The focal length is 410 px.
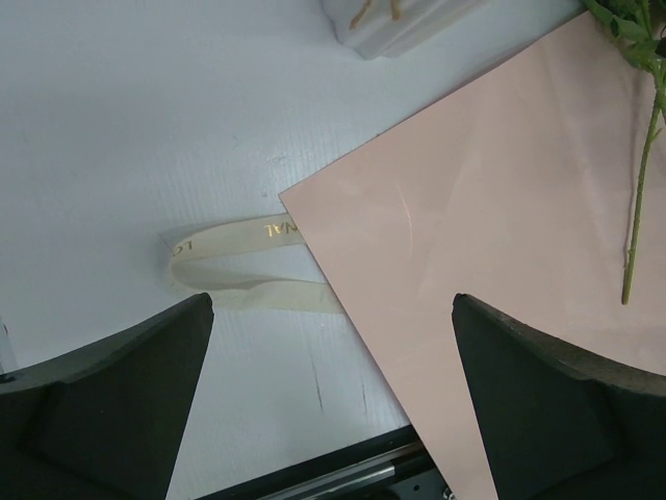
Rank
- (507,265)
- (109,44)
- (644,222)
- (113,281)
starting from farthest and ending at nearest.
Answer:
(644,222) → (507,265) → (113,281) → (109,44)

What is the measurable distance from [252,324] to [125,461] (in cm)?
23.8

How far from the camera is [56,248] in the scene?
0.275 meters

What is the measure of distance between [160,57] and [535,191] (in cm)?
32.9

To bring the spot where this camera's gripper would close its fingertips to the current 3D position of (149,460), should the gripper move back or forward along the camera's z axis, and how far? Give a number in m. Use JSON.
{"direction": "back", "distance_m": 0.049}

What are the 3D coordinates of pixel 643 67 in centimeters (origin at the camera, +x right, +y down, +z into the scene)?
(29.0, -17.7, 37.9)

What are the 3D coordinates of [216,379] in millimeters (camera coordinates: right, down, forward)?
(-94, 99, 326)

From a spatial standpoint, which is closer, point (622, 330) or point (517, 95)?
point (517, 95)

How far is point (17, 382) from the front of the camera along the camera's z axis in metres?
0.070

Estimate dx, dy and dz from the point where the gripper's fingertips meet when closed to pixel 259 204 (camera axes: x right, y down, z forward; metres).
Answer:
(-0.055, -0.056, 0.159)

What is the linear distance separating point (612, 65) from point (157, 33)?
0.392 m

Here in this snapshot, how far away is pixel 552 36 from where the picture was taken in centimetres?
35.0

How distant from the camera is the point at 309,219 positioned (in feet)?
1.054

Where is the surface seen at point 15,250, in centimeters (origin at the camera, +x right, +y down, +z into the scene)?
(-21.2, -0.4, 26.8)

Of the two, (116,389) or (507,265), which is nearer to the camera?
(116,389)

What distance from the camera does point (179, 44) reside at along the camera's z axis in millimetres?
272

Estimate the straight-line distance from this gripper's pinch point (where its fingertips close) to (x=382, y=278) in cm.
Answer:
20.5

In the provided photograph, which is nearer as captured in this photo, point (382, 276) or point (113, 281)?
point (113, 281)

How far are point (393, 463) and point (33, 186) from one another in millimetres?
380

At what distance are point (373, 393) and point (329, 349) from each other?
0.211ft

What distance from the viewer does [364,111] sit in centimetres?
31.7

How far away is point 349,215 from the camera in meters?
0.329

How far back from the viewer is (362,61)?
0.309m

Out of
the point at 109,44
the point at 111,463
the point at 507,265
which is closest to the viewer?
the point at 111,463

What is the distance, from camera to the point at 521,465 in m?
0.095

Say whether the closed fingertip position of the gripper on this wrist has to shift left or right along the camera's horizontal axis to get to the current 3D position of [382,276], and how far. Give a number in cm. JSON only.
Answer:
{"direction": "right", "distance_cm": 4.2}

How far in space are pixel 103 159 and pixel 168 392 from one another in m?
0.220
